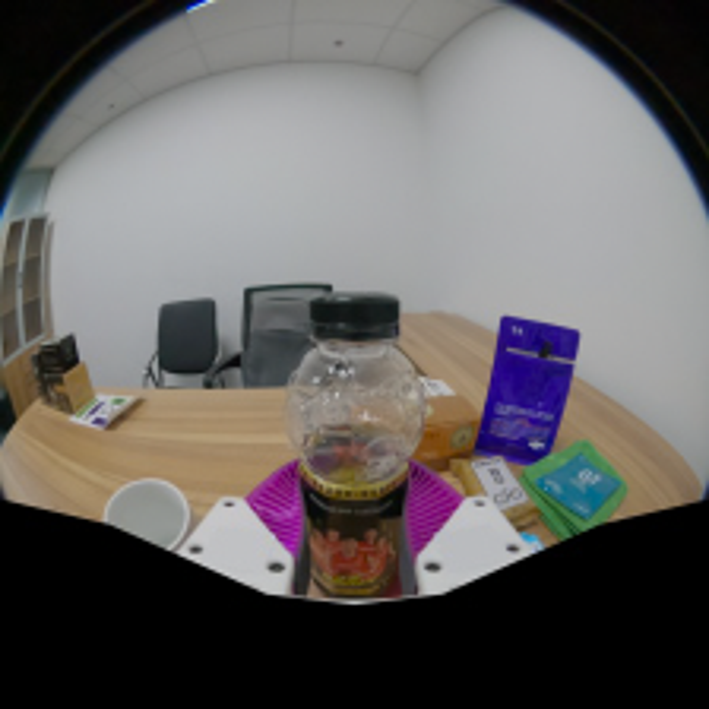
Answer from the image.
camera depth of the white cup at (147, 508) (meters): 0.162
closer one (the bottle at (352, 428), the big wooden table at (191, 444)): bottle
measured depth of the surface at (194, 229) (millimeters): 1336
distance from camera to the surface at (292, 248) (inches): 58.8
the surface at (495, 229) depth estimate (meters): 0.964
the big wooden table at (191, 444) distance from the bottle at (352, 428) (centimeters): 38.4
